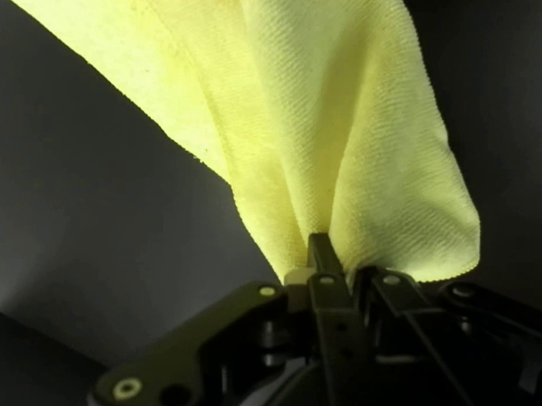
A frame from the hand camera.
Guess how far the spot at pixel x=2, y=322 is from the lens.
(A) 81.6 cm
(B) 22.7 cm
(C) 43.1 cm
(A)
Guess how far the spot at pixel x=324, y=146 is from the lens.
(A) 16.1 cm
(B) 31.7 cm
(A)
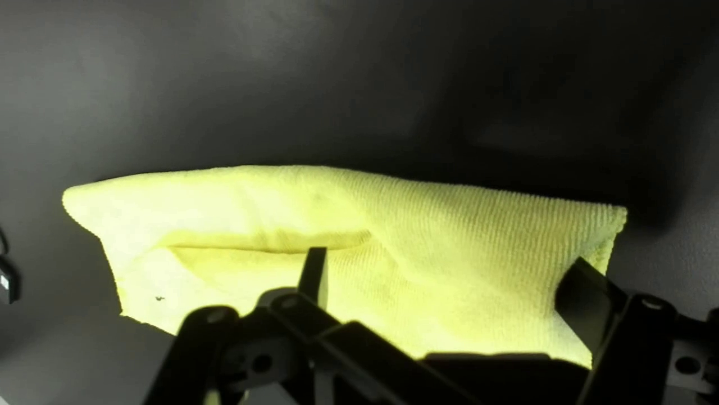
Guess how far the towel @ x=449, y=241 is from the lens.
(A) 39.7 cm
(B) 11.0 cm
(C) 25.9 cm
(D) 16.9 cm
(D)
Guess how far the spot at pixel x=182, y=76 is from the lens.
(A) 11.2 cm
(B) 48.7 cm
(C) 101.6 cm
(D) 23.3 cm
(D)
